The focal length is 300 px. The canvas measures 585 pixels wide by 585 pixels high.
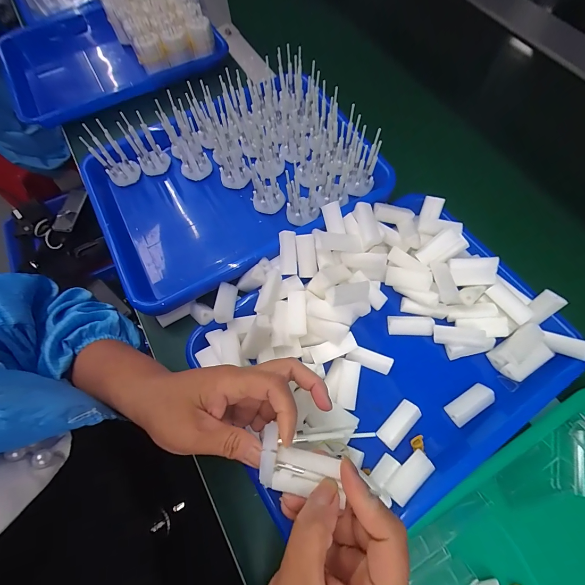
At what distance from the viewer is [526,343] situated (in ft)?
0.933

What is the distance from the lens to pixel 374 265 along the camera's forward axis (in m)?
0.312

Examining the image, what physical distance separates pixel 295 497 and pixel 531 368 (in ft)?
0.821

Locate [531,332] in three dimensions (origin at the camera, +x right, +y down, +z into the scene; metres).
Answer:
(0.229, 0.038, 0.287)

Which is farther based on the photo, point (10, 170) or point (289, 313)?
point (10, 170)

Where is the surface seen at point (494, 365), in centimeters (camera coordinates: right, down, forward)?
(20.4, 7.3, 30.2)

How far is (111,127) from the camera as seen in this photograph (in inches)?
13.51

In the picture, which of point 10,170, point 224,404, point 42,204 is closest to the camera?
point 224,404

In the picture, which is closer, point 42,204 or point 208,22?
point 208,22

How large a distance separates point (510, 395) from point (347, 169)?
0.962ft

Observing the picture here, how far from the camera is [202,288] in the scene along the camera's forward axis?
1.054ft

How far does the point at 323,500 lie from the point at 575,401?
0.870 feet

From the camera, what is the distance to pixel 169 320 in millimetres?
337

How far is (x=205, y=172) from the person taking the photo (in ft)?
1.283

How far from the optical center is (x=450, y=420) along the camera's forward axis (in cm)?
29.6

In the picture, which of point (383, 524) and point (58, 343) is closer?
point (383, 524)

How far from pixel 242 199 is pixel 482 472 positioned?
1.241ft

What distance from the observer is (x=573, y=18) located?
103.9 cm

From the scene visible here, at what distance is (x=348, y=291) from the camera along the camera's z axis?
28.6 cm

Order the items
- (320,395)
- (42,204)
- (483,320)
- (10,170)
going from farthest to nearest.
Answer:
(10,170) > (42,204) > (483,320) > (320,395)

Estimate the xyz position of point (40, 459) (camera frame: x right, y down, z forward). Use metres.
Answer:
(-0.141, 0.093, 0.166)

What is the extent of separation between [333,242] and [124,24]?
0.490m

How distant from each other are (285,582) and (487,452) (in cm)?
20.8
